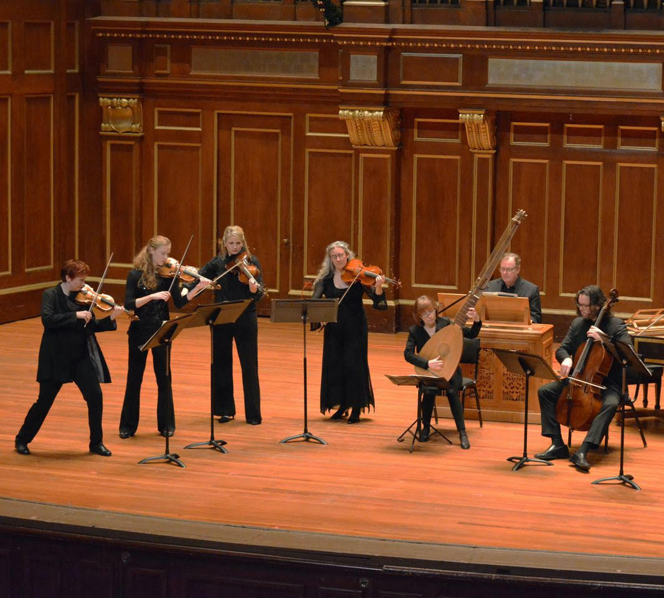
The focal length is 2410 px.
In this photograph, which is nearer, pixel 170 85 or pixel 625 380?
pixel 625 380

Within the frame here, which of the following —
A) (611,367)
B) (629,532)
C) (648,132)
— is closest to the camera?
(629,532)

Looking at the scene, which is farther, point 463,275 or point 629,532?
point 463,275

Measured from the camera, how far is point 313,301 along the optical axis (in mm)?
15906

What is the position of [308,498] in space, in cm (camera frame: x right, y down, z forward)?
(-14, 114, 1374)

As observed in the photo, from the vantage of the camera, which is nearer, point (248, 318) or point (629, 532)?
point (629, 532)

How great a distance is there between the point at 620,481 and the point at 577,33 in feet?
25.6

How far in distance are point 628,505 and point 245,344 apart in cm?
416

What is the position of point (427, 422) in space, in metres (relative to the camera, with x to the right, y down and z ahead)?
(0.65, 0.84, 16.30)

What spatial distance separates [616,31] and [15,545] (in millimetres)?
14364

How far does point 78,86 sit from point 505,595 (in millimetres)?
18858

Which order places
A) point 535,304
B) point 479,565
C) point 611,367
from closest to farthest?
point 479,565 → point 611,367 → point 535,304

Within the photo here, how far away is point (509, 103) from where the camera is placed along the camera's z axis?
22156 millimetres

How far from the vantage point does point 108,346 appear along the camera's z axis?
22641mm

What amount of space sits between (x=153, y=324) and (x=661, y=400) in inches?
182

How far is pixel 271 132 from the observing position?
24.5 metres

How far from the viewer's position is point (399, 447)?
52.5ft

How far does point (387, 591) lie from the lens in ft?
23.3

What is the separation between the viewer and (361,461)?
50.3 feet

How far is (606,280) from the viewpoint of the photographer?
2256 centimetres

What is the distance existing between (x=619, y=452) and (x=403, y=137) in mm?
8211

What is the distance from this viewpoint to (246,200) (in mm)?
24766

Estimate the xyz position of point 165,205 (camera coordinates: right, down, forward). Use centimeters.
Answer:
(-175, -98, 2525)
